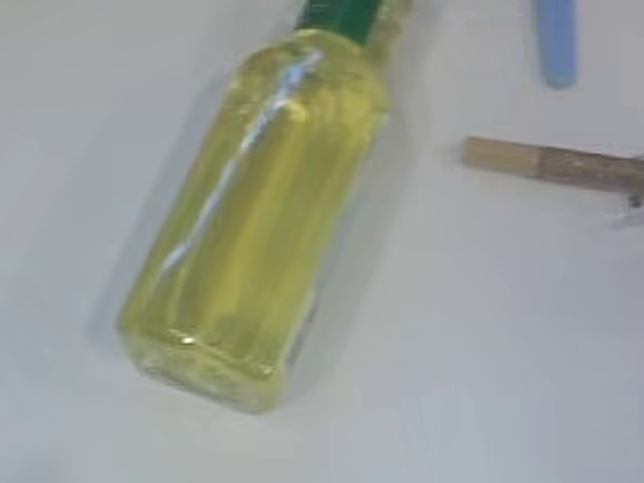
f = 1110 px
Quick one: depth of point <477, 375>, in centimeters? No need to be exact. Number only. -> 44
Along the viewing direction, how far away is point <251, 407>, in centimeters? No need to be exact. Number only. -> 42
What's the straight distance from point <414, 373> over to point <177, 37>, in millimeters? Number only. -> 183
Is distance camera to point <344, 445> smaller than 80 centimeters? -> yes
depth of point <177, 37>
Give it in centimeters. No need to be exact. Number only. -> 50
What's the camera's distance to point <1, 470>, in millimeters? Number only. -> 419
